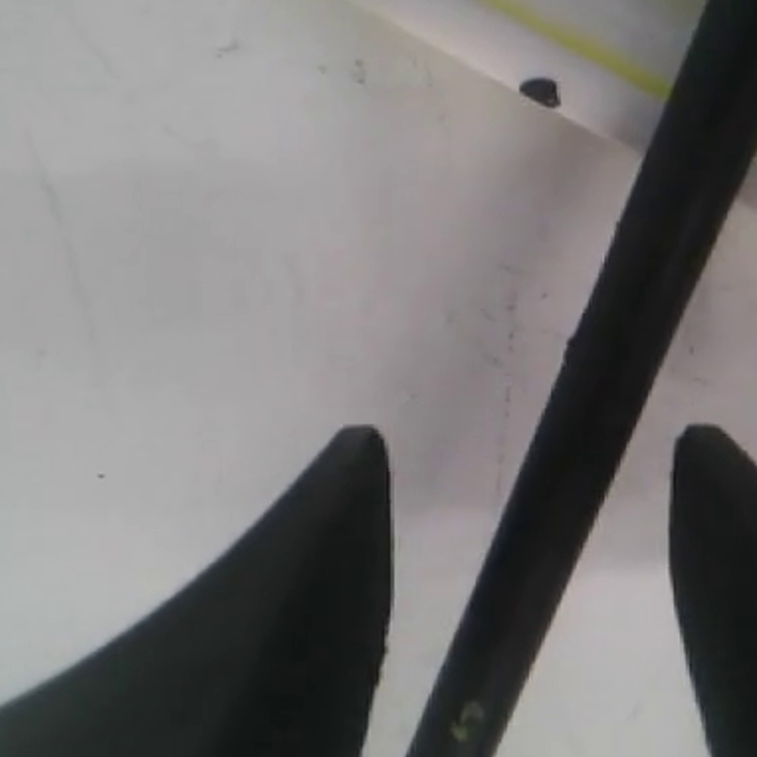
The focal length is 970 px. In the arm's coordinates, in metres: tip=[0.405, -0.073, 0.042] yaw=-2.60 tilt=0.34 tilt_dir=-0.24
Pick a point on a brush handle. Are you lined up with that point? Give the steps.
Brush handle: at (678, 201)
Spot straight below the gripper: (530, 496)
Error right in the image ≈ 0.018 m
Error up in the image ≈ 0.037 m
Image right, in the arm's axes = (cos(yaw), sin(yaw)) = (cos(-2.60), sin(-2.60)) = (-0.857, -0.516)
Image up, in the arm's axes = (-sin(yaw), cos(yaw)) = (0.516, -0.857)
Move = error right × image right + error up × image up = 0.018 × (-0.857, -0.516) + 0.037 × (0.516, -0.857) = (0.004, -0.041) m
New position = tip + move = (0.405, -0.073) + (0.004, -0.041) = (0.409, -0.114) m
Length of the move = √(0.004² + (-0.041)²) = 0.041 m
Lined up (within 0.02 m)? 0.041 ≥ 0.02, so no
